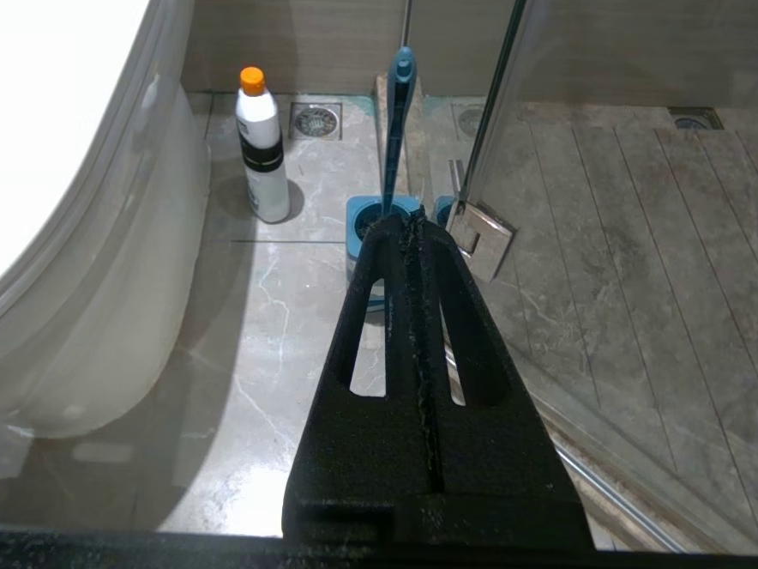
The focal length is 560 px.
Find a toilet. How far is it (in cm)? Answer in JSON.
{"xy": [4, 154], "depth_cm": 43.7}
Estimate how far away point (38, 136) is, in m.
0.450
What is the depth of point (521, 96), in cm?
42.2
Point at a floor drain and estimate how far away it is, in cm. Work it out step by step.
Location: (313, 115)
Edge pixels: (293, 120), (339, 121)
Size in the image = sqrt((339 - 293)**2 + (121 - 120)**2) = 46 px
Actual size ~ 9.1 cm
Depth = focal length * actual size / size in the image = 560 * 9.1 / 46 = 110.8 cm
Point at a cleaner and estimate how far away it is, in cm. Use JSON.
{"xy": [256, 106], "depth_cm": 75.5}
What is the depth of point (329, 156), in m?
1.037
